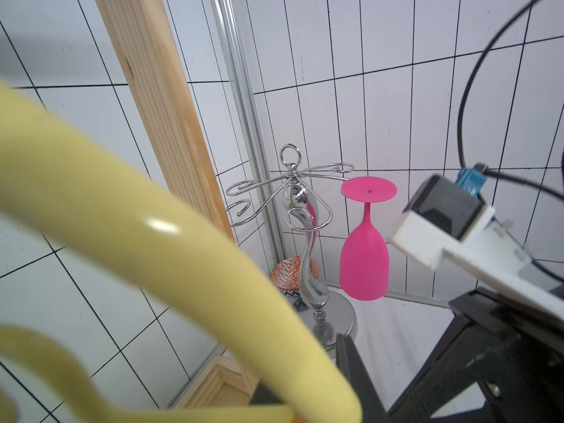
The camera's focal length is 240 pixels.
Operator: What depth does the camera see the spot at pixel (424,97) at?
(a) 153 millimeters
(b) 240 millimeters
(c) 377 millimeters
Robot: (c)
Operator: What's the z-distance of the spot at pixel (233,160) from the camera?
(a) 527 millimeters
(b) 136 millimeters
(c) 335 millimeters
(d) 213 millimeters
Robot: (a)
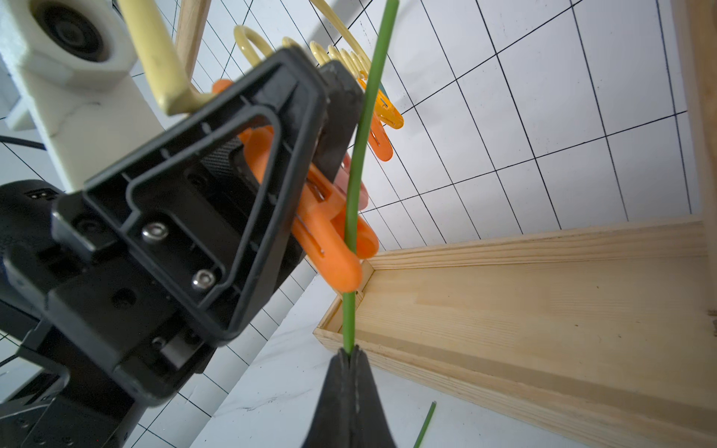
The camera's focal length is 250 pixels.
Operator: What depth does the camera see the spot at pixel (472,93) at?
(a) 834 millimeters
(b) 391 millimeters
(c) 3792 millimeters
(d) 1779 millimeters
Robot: (b)
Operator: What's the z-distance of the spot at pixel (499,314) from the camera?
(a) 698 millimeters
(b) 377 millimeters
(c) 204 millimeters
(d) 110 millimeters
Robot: (b)
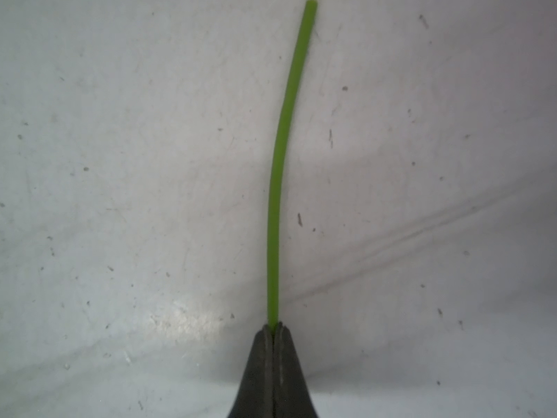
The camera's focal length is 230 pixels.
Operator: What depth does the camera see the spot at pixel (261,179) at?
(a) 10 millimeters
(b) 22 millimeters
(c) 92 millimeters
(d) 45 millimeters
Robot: (c)
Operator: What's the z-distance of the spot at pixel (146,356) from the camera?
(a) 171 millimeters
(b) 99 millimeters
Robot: (b)
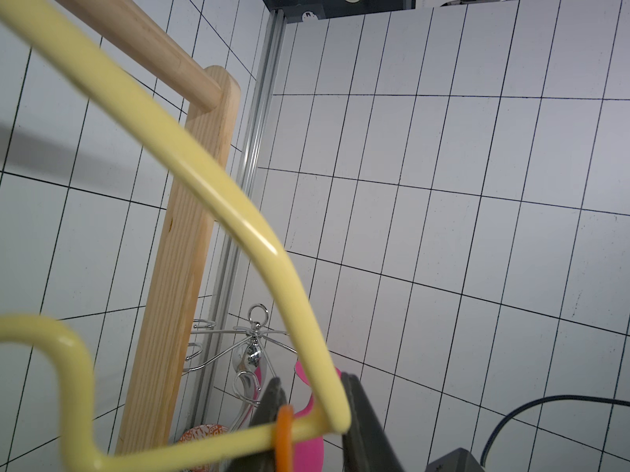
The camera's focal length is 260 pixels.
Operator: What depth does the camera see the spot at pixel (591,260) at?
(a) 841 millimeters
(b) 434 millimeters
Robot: (b)
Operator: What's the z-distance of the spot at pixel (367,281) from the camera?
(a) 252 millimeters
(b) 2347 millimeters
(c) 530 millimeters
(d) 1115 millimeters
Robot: (c)
